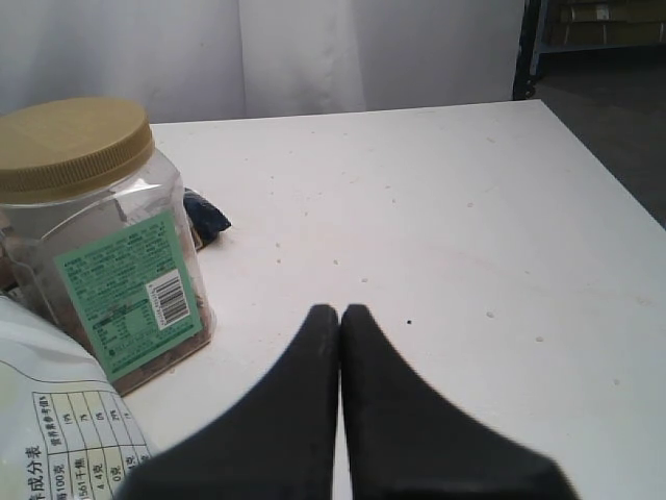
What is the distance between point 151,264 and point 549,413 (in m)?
0.248

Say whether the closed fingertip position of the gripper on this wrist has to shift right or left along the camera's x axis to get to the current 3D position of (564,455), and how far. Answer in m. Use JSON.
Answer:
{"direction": "right", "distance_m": 0.128}

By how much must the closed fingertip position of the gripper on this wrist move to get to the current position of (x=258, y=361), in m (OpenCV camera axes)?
(-0.050, 0.055, 0.224)

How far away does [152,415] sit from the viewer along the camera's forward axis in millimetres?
313

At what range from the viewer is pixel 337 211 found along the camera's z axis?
48.7 cm

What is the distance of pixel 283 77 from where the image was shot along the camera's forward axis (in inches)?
28.30

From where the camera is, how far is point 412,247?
0.439 m

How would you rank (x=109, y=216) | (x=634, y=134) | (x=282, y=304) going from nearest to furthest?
1. (x=109, y=216)
2. (x=282, y=304)
3. (x=634, y=134)

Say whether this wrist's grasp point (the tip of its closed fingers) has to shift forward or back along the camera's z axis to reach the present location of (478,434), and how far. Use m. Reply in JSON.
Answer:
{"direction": "back", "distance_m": 0.055}

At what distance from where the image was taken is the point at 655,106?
2334 millimetres

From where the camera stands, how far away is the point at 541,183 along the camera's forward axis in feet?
1.702

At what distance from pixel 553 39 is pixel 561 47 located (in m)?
0.067

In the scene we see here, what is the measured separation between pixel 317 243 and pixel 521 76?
1.588 ft

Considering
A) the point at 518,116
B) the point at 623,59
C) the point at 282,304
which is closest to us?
the point at 282,304

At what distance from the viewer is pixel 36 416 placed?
0.203 m

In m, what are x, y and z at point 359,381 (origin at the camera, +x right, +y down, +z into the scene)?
(0.005, 0.025, 0.083)

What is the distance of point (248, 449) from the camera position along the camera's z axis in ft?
0.198

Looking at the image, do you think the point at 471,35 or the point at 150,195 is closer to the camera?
the point at 150,195

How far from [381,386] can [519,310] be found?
12.84 inches

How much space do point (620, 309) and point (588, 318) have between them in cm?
2.7

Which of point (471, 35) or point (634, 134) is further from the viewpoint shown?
point (634, 134)

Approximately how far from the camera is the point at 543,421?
30.5cm

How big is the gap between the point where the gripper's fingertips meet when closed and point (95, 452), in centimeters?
14.7

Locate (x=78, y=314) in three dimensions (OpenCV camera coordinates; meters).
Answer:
(-0.132, 0.044, 0.269)

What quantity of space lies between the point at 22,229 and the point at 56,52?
1.687 ft

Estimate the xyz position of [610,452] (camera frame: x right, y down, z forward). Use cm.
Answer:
(15.5, 12.4, 28.8)

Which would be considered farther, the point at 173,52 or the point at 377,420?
the point at 173,52
